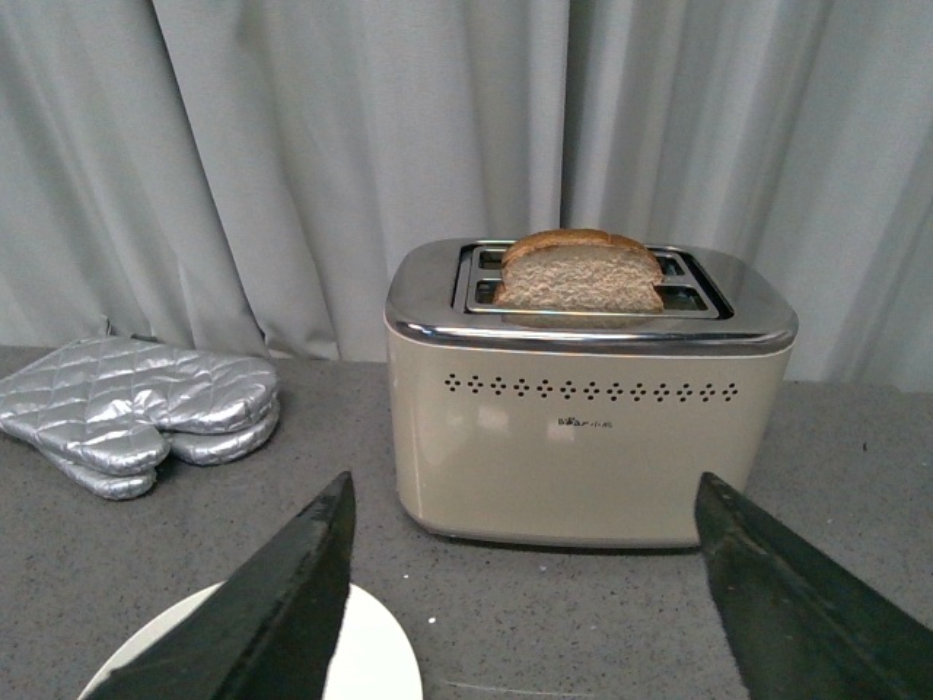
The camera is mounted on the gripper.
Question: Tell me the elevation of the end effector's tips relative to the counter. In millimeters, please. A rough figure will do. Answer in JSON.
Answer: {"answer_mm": 263}

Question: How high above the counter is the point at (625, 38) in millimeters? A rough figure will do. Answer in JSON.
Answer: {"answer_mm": 315}

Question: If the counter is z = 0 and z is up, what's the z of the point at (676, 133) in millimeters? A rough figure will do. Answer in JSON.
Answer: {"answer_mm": 233}

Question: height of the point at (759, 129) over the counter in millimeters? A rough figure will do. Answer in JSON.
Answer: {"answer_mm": 247}

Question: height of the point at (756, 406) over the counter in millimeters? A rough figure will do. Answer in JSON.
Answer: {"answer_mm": 131}

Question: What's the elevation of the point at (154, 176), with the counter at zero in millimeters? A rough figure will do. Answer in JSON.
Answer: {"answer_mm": 202}

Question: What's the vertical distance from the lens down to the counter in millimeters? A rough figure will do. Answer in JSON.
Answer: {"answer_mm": 334}

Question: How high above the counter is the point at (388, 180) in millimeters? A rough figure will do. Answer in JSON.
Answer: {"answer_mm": 201}

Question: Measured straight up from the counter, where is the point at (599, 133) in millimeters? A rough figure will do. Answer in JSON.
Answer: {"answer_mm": 241}

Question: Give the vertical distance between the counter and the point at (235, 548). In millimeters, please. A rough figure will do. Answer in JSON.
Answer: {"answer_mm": 0}

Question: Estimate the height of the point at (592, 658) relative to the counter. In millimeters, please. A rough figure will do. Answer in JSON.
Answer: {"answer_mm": 0}

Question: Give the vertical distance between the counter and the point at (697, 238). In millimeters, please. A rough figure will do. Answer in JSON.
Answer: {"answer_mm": 144}

